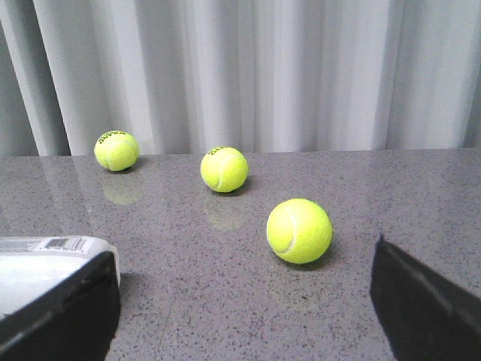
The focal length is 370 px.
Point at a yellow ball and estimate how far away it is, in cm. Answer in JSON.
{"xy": [299, 227], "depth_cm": 36.4}
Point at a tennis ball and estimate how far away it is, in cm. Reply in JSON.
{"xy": [224, 167], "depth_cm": 51.4}
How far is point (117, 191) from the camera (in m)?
0.57
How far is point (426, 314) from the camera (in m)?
0.09
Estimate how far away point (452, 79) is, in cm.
62.8
